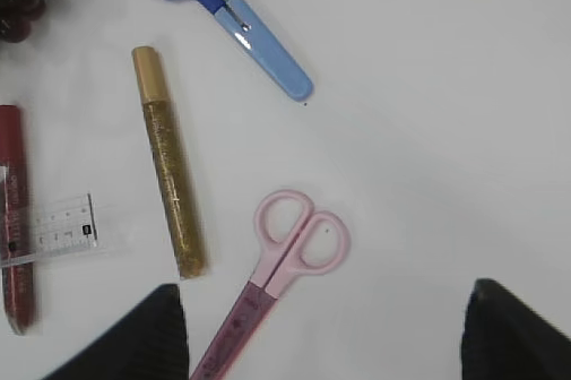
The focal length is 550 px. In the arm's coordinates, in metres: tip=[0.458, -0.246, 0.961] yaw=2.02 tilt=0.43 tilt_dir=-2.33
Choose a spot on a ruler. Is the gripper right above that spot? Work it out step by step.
Ruler: pixel (61, 227)
Spot straight below the gripper: (369, 220)
Offset right in the image ≈ -0.163 m
Offset up in the image ≈ -0.002 m
Image right, in the arm's axes = (cos(yaw), sin(yaw)) = (cos(2.02), sin(2.02)) = (-0.434, 0.901)
Image up, in the arm's axes = (-sin(yaw), cos(yaw)) = (-0.901, -0.434)
Move = offset right × image right + offset up × image up = -0.163 × (-0.434, 0.901) + (-0.002) × (-0.901, -0.434) = (0.073, -0.146) m
New position = tip + move = (0.458, -0.246) + (0.073, -0.146) = (0.531, -0.392) m
Distance to move = √(0.073² + (-0.146)²) = 0.163 m
Lined up (within 0.02 m)? 0.163 ≥ 0.02, so no
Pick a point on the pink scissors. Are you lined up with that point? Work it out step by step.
Pink scissors: pixel (283, 264)
Spot straight below the gripper: (369, 220)
Offset right in the image ≈ -0.045 m
Offset up in the image ≈ -0.023 m
Image right, in the arm's axes = (cos(yaw), sin(yaw)) = (cos(2.02), sin(2.02)) = (-0.434, 0.901)
Image up, in the arm's axes = (-sin(yaw), cos(yaw)) = (-0.901, -0.434)
Move = offset right × image right + offset up × image up = -0.045 × (-0.434, 0.901) + (-0.023) × (-0.901, -0.434) = (0.040, -0.031) m
New position = tip + move = (0.458, -0.246) + (0.040, -0.031) = (0.498, -0.277) m
Distance to move = √(0.040² + (-0.031)²) = 0.051 m
Lined up (within 0.02 m)? 0.051 ≥ 0.02, so no
